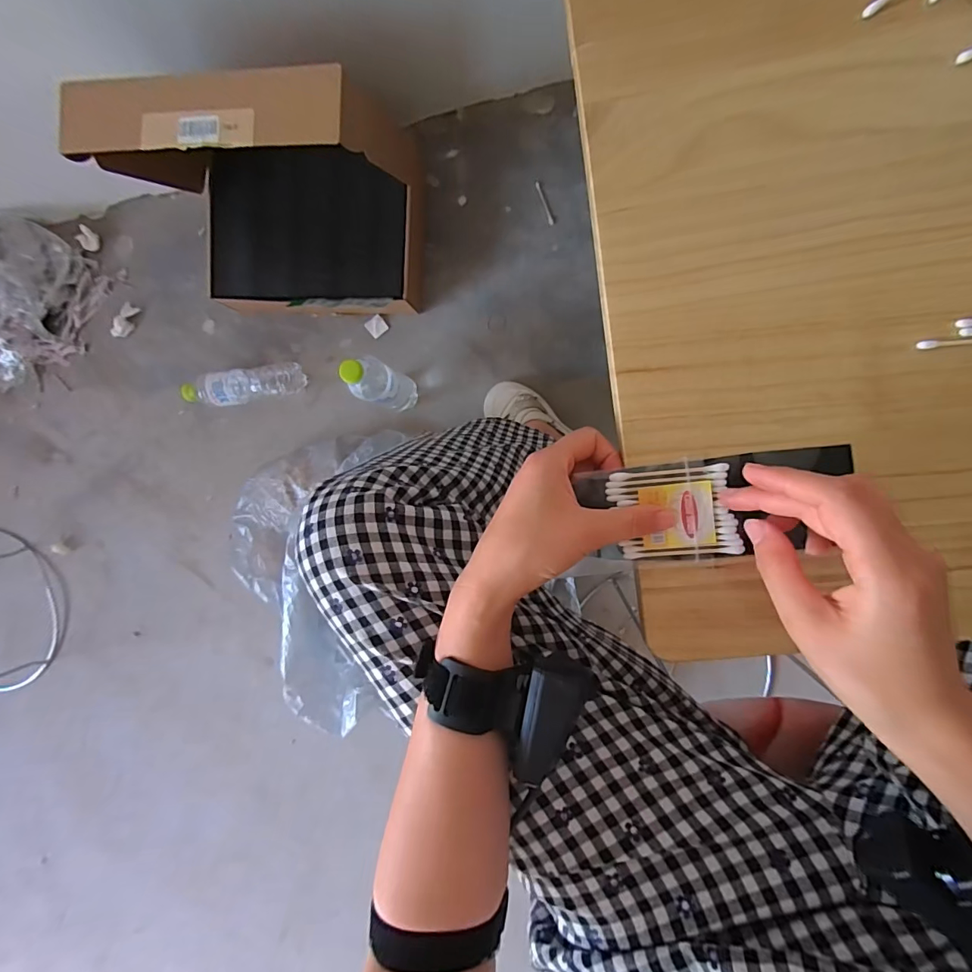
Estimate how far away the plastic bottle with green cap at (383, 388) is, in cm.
74.0
